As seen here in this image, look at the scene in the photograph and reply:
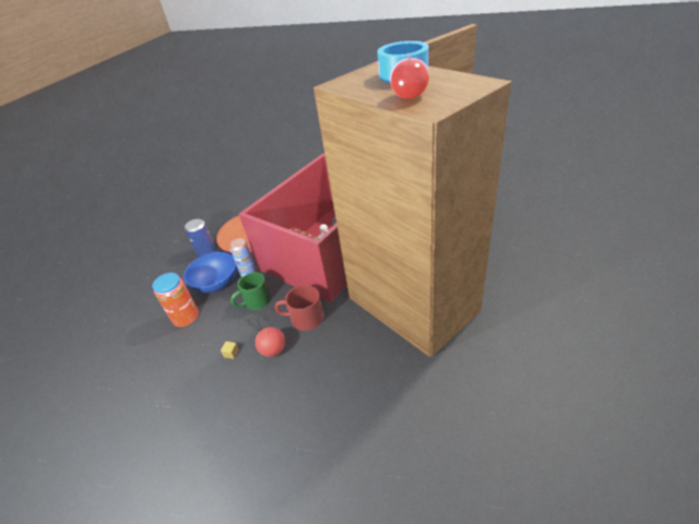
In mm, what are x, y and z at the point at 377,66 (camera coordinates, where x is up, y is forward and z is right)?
(414, 877, 59)

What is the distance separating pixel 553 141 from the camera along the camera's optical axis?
1754 millimetres

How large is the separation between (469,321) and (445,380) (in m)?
0.191

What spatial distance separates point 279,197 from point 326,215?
266mm

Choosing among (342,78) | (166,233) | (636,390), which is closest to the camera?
(342,78)

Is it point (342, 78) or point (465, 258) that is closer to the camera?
point (342, 78)

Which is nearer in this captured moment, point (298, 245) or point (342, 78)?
point (342, 78)

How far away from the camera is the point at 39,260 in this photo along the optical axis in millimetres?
1546

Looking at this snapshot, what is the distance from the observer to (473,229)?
0.874 meters

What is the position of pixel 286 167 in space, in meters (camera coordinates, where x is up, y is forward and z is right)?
(0.424, 1.863, -0.282)

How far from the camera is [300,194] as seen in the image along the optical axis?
1.392 m

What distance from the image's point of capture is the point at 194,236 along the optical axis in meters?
1.372

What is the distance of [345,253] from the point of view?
1.084m

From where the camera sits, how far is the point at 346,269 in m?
1.126

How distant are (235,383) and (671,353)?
3.391 ft

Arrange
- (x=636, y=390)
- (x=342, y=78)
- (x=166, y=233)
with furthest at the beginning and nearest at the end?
(x=166, y=233) → (x=636, y=390) → (x=342, y=78)

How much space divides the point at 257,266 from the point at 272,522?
0.766 metres

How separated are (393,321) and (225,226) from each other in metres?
0.786

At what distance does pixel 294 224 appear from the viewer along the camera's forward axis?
1413 mm

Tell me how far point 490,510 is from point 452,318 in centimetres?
40.3

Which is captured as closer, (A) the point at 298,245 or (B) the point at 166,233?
(A) the point at 298,245

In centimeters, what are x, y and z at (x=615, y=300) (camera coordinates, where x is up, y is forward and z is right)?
(-10.2, 108.8, 69.7)

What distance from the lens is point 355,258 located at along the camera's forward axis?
105.5 centimetres
